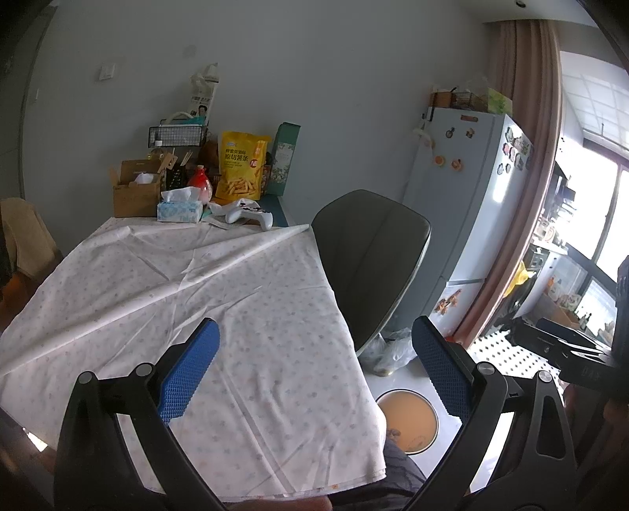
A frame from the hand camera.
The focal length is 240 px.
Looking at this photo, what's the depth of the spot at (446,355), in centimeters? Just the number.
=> 7.7
